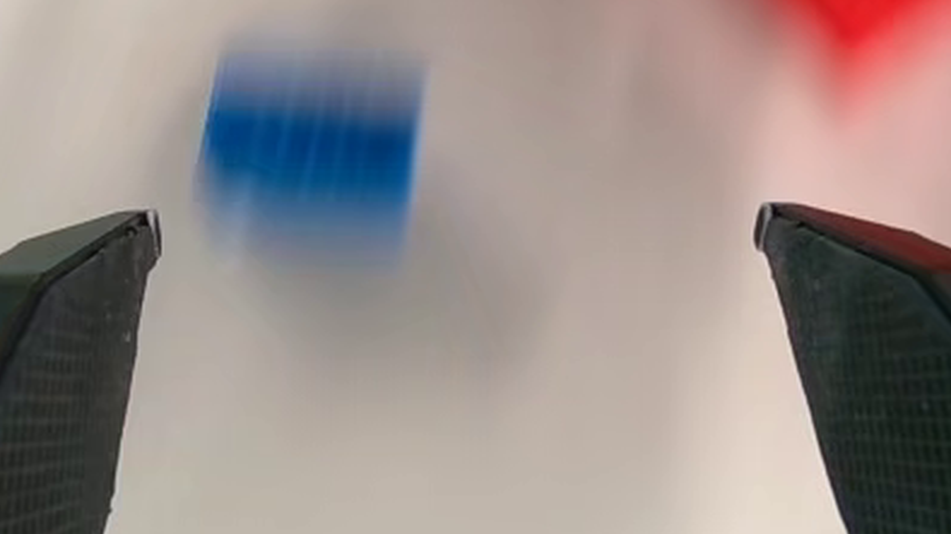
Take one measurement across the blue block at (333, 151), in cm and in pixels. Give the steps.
Real size ≈ 3.4 cm
Edges: (203, 136), (416, 161)
Size in the image = √((416 - 203)² + (161 - 136)²) = 214 px
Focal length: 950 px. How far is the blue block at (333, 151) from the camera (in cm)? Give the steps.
Distance from the camera = focal length × real size / size in the image = 950 × 3.4 / 214 = 15.1 cm
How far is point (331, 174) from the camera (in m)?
0.149
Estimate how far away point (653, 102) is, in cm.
18.0
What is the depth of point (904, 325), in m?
0.076
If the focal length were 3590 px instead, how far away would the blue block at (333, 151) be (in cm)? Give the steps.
Distance from the camera = focal length × real size / size in the image = 3590 × 3.4 / 214 = 57.0 cm
